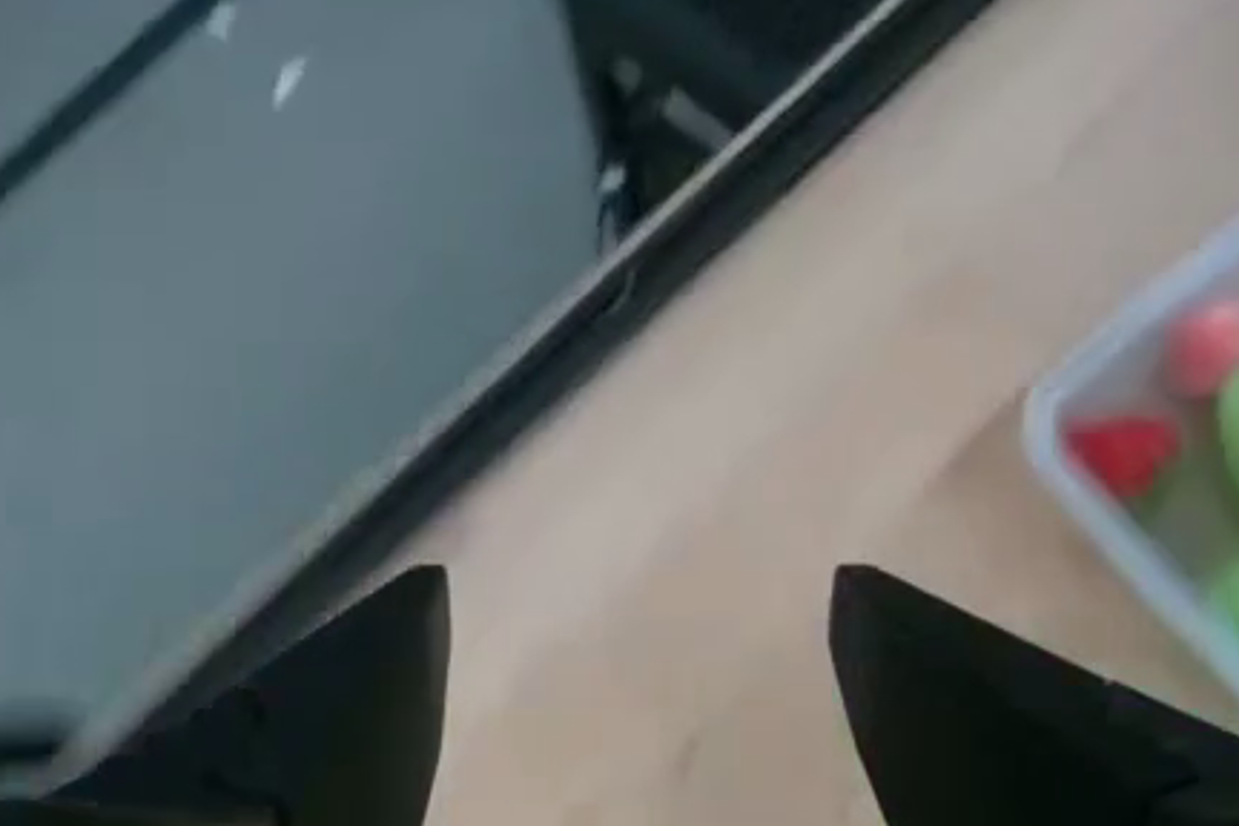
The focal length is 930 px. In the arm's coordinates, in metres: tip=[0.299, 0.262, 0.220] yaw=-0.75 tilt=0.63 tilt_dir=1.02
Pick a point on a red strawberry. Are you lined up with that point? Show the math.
Red strawberry: at (1122, 451)
Where the gripper would land if lowered vertically: (687, 677)
Offset right in the picture ≈ 0.140 m
Offset up in the picture ≈ 0.066 m
Picture right, in the arm's axes = (cos(yaw), sin(yaw)) = (cos(-0.75), sin(-0.75)) = (0.732, -0.682)
Picture up, in the arm's axes = (-sin(yaw), cos(yaw)) = (0.682, 0.732)
Move = offset right × picture right + offset up × picture up = 0.140 × (0.732, -0.682) + 0.066 × (0.682, 0.732) = (0.147, -0.047) m
New position = tip + move = (0.299, 0.262) + (0.147, -0.047) = (0.446, 0.215) m
Distance to move = √(0.147² + (-0.047)²) = 0.154 m
Lined up (within 0.02 m)? 0.154 ≥ 0.02, so no
